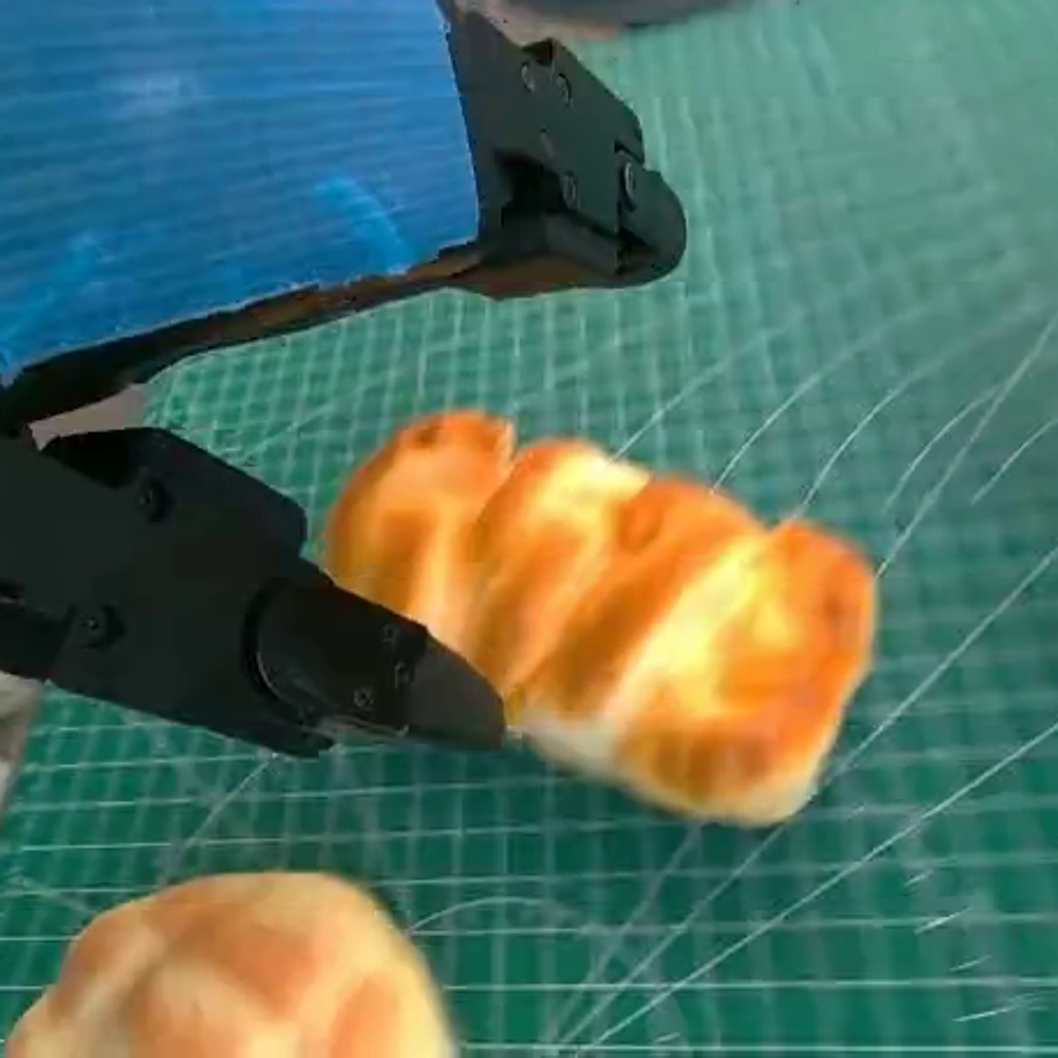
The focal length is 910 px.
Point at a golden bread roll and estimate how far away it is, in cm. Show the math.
Position in the image: (243, 964)
Opposite edges: (63, 965), (426, 965)
Size in pixels = 426 - 63 = 363 px
Actual size ≈ 6.2 cm
Depth = focal length * actual size / size in pixels = 910 * 6.2 / 363 = 15.5 cm
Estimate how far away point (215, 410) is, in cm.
29.5
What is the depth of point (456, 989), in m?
0.175
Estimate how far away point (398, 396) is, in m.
0.275
